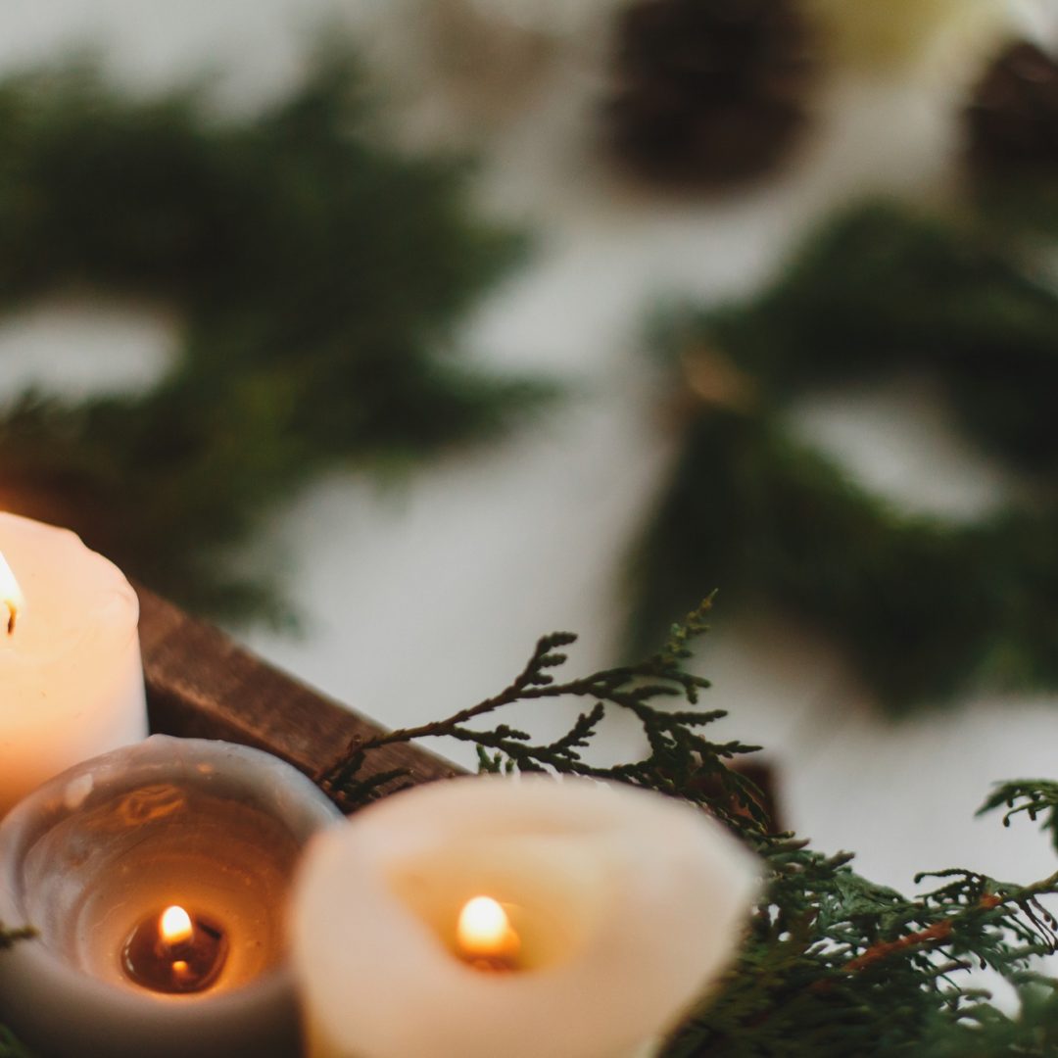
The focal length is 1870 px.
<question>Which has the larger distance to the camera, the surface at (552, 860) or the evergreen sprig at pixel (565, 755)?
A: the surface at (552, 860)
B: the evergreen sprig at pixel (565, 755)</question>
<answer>B</answer>
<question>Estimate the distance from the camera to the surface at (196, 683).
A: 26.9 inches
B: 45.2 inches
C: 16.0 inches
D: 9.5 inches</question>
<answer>C</answer>
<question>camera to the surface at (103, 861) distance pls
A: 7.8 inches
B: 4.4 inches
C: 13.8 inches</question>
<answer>C</answer>
